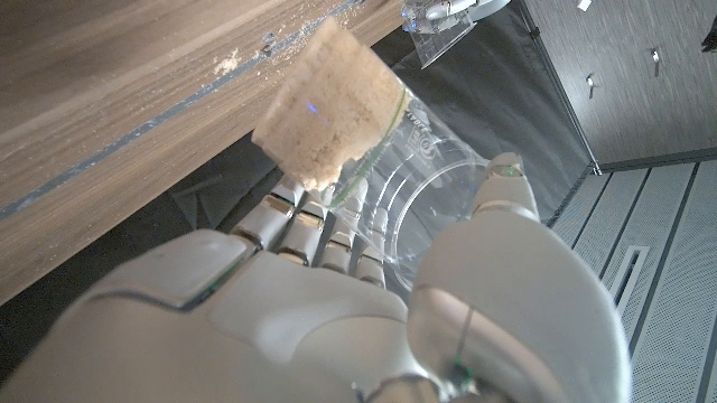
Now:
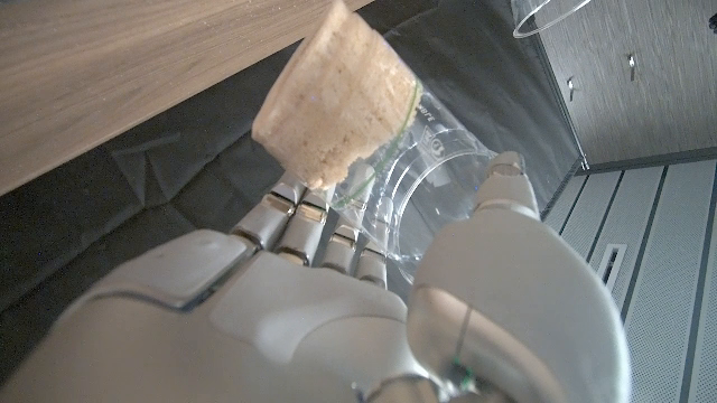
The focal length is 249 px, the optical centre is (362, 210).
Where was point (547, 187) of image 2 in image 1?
[554, 195]
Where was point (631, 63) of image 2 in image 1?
[655, 57]
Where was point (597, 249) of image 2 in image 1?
[617, 251]
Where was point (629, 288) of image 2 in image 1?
[650, 289]
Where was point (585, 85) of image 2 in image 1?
[606, 82]
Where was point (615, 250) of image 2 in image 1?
[637, 252]
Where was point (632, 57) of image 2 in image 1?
[656, 52]
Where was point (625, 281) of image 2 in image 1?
[647, 282]
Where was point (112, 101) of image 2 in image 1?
[178, 164]
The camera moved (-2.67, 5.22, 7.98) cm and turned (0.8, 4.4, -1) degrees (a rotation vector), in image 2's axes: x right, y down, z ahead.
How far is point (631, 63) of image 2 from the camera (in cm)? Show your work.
In image 1: (655, 57)
Lens distortion: small, but non-square pixels can throw off triangulation
Depth ≈ 152.1 cm
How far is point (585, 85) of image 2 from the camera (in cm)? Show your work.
In image 1: (606, 82)
Lens distortion: small, but non-square pixels can throw off triangulation
Depth ≈ 170.2 cm
